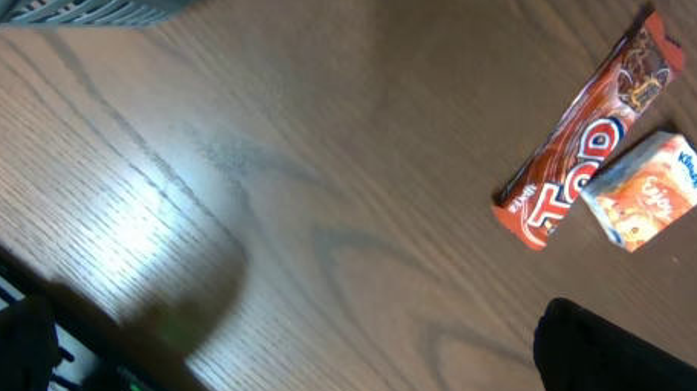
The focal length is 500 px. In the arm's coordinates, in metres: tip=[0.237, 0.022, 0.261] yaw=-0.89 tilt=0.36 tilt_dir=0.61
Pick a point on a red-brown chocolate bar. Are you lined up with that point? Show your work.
Red-brown chocolate bar: pixel (642, 66)
Going straight down, the gripper lands at: (282, 159)
Gap right in the image ~ 0.244 m
Gap up in the image ~ 0.070 m
Image right, in the arm's axes = (cos(yaw), sin(yaw)) = (cos(-0.89), sin(-0.89)) = (0.629, -0.777)
Image up, in the arm's axes = (-sin(yaw), cos(yaw)) = (0.777, 0.629)
Move = gap right * image right + gap up * image up = 0.244 * (0.629, -0.777) + 0.070 * (0.777, 0.629) = (0.208, -0.146) m
New position = tip + move = (0.237, 0.022) + (0.208, -0.146) = (0.445, -0.124) m
Length of the move = sqrt(0.208**2 + (-0.146)**2) = 0.254 m
Lined up (within 0.02 m)? 0.254 >= 0.02, so no
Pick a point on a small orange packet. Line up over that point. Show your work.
Small orange packet: pixel (642, 194)
Going straight down, the gripper lands at: (282, 159)
Gap right in the image ~ 0.245 m
Gap up in the image ~ -0.017 m
Image right, in the arm's axes = (cos(yaw), sin(yaw)) = (cos(-0.89), sin(-0.89)) = (0.629, -0.777)
Image up, in the arm's axes = (-sin(yaw), cos(yaw)) = (0.777, 0.629)
Move = gap right * image right + gap up * image up = 0.245 * (0.629, -0.777) + (-0.017) * (0.777, 0.629) = (0.141, -0.201) m
New position = tip + move = (0.237, 0.022) + (0.141, -0.201) = (0.378, -0.179) m
Length of the move = sqrt(0.141**2 + (-0.201)**2) = 0.246 m
Lined up to begin with (within 0.02 m)? 0.246 >= 0.02, so no
